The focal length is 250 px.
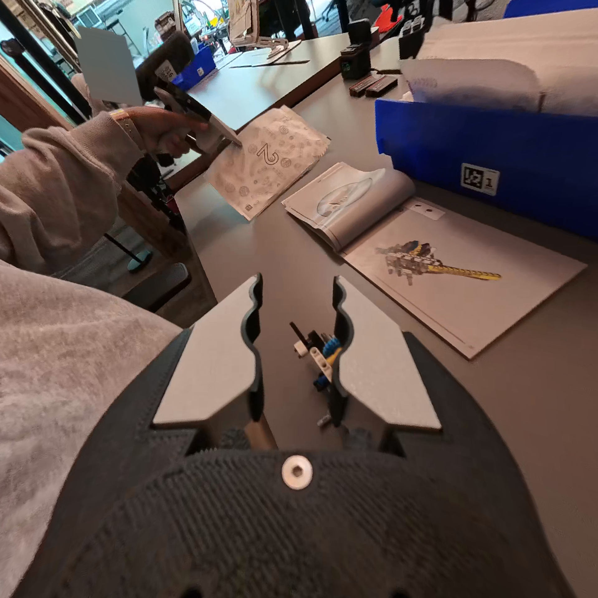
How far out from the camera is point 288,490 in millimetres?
48

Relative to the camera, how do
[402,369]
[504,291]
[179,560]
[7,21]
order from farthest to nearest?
[7,21] > [504,291] > [402,369] > [179,560]

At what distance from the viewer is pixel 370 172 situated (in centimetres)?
38.0

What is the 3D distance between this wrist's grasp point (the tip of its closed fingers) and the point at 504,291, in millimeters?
193

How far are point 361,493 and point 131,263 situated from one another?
2.57 metres

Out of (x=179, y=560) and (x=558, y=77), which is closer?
(x=179, y=560)

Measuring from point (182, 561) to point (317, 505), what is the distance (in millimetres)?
23

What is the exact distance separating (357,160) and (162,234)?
1.84 metres

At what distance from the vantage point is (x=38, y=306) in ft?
0.82

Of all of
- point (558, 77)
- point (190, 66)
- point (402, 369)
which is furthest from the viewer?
point (190, 66)

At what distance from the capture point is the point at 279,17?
131.41 inches

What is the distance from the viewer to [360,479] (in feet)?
0.16

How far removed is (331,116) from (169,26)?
2.48m

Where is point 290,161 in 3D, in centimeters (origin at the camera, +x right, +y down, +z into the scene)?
(-1.5, -25.8, 47.0)

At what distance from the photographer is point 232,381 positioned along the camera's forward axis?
0.07 meters

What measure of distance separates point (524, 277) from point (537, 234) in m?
0.06

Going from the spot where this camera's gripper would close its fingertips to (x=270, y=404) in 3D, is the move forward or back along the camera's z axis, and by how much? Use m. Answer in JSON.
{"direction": "forward", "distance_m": 0.099}

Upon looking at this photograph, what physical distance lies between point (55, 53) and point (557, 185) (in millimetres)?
5687

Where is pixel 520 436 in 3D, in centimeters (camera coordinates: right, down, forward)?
(14.9, 9.3, 16.9)

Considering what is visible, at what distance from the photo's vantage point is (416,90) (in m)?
0.27

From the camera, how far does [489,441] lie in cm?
5.9

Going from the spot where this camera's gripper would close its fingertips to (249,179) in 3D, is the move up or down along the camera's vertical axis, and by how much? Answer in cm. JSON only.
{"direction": "up", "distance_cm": 21.1}

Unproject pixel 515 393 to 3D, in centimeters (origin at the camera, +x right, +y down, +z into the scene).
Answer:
(15.8, 6.9, 18.3)

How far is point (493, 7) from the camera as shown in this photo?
7.287 ft

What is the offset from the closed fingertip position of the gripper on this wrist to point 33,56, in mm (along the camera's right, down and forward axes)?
(-520, -460, 339)

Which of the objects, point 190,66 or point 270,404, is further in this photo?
point 190,66
